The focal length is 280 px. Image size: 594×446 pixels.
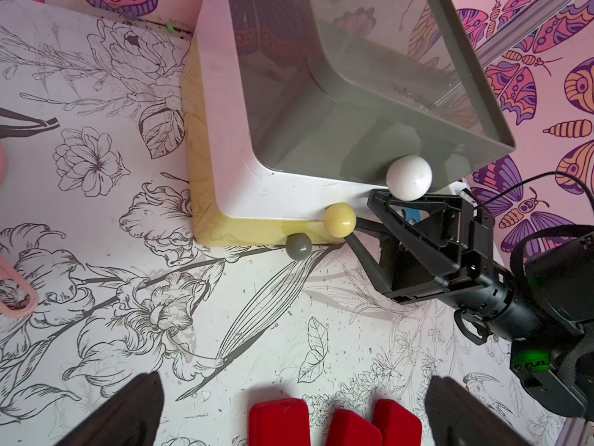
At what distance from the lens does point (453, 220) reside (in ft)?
0.726

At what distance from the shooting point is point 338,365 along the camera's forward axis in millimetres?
318

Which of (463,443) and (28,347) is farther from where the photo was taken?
(28,347)

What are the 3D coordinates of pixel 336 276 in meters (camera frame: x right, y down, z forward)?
(0.049, 0.064, 0.361)

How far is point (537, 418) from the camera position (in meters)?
0.496

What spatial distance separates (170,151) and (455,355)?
1.563ft

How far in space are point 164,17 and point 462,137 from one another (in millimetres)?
380

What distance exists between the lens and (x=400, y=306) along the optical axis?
1.327 feet

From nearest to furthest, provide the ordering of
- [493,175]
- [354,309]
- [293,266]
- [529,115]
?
[293,266] → [354,309] → [529,115] → [493,175]

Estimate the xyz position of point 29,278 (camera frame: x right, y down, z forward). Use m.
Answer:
(-0.196, 0.038, 0.207)

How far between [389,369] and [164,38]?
47.0 centimetres

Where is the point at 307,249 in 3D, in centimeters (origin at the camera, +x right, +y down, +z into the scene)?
(1.1, 2.6, 29.2)

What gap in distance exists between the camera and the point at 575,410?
0.764ft

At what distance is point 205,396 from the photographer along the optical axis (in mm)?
240

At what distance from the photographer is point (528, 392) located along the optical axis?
250 millimetres

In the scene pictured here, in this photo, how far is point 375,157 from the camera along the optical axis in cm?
19.0

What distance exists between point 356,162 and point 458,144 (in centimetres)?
7.3

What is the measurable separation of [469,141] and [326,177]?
0.332 ft

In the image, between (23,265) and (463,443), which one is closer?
(463,443)

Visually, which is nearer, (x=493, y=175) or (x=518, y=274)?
(x=518, y=274)

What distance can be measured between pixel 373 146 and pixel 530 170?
2.119 feet

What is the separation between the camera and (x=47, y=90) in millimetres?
259

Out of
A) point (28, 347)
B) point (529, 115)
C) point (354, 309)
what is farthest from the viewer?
point (529, 115)
